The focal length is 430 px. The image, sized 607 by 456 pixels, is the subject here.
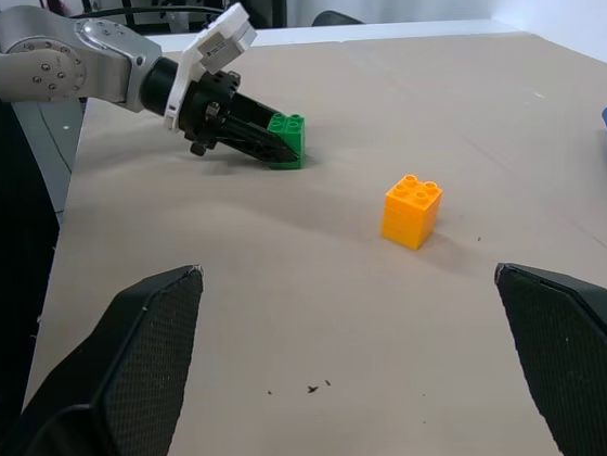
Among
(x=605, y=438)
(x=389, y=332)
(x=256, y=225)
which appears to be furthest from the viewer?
(x=256, y=225)

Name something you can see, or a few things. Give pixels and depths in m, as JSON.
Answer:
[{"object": "yellow-orange cube", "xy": [413, 210], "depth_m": 0.299}, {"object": "green cube", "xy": [286, 131], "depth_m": 0.388}]

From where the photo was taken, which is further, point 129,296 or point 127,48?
point 127,48

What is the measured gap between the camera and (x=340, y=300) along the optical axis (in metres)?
0.28

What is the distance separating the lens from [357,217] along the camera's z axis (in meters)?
0.34

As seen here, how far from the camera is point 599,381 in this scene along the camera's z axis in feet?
0.22

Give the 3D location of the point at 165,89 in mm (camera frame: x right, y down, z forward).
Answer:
(-116, -116, 363)

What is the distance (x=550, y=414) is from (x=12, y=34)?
0.39m

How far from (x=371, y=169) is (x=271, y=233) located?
13.1 centimetres

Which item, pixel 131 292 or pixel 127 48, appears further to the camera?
pixel 127 48

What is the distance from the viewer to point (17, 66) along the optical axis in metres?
0.32

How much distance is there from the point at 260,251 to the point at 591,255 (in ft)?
0.80

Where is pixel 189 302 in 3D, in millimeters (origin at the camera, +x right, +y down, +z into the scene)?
(-25, 16, 93)

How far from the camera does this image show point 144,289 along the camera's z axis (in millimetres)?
81

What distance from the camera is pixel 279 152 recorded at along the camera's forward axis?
1.264 feet

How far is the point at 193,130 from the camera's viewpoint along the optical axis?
372 mm

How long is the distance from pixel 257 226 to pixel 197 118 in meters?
0.11

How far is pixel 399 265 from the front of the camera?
30.3 cm
